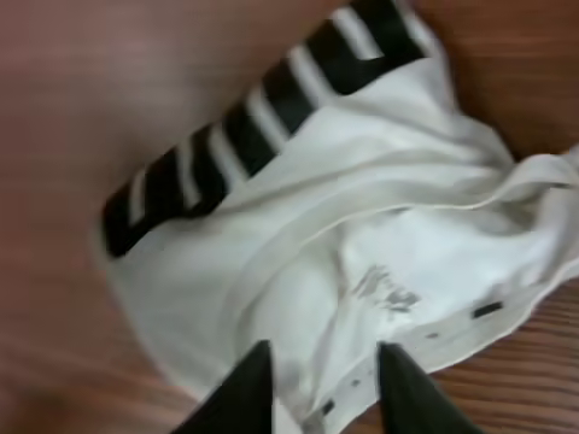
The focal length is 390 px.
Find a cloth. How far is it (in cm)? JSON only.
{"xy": [341, 224], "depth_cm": 18.4}
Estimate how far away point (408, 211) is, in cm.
17.4
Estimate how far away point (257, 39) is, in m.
0.242
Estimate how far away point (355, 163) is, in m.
0.175
